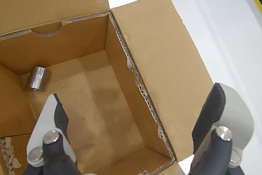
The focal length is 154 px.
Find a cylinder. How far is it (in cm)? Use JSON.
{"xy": [37, 78], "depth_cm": 34.2}
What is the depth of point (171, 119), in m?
0.265
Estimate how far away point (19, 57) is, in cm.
28.9
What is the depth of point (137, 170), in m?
0.273
